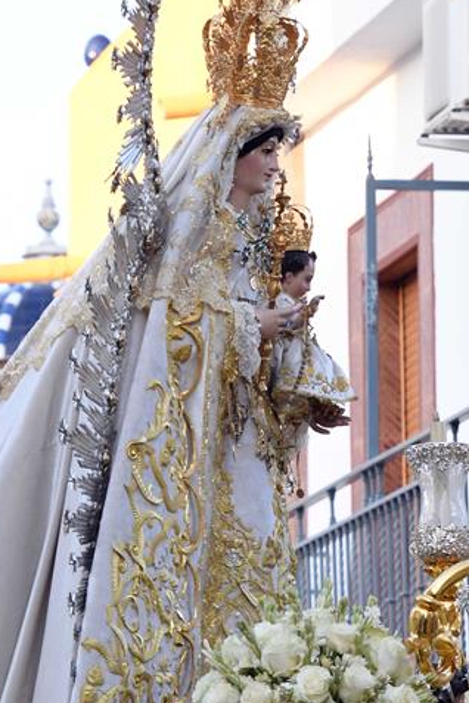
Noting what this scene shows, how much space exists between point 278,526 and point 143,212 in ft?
2.11

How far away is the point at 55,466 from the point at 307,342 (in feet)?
2.09

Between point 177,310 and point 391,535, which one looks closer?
point 177,310

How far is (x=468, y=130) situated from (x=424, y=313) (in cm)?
182

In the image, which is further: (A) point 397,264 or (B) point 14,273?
(B) point 14,273

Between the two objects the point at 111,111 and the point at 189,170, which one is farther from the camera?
the point at 111,111

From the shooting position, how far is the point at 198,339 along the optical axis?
31.3ft

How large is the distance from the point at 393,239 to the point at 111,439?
1519cm

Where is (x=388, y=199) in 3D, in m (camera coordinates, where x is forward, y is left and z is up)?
(24.70, -0.73, 0.72)

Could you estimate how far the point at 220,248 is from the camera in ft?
32.1

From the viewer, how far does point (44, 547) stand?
9444 mm

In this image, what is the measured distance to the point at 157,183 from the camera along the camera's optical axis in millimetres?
9609

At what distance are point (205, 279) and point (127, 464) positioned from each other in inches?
20.7

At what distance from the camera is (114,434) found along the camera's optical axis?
939cm

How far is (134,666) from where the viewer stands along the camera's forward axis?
8.99 meters

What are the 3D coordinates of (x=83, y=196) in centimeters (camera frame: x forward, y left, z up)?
(3021, 87, 89)

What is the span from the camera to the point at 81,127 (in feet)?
98.5

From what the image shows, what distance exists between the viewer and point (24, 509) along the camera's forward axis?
9.50m

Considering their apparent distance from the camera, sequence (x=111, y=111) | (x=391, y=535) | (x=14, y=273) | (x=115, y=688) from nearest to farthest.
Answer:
(x=115, y=688) → (x=391, y=535) → (x=111, y=111) → (x=14, y=273)

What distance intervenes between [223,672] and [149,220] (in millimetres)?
1447

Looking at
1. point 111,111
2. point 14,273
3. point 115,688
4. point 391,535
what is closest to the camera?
point 115,688

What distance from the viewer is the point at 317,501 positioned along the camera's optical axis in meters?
24.7

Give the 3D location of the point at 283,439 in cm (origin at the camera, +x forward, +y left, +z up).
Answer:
(990, -9, -17)
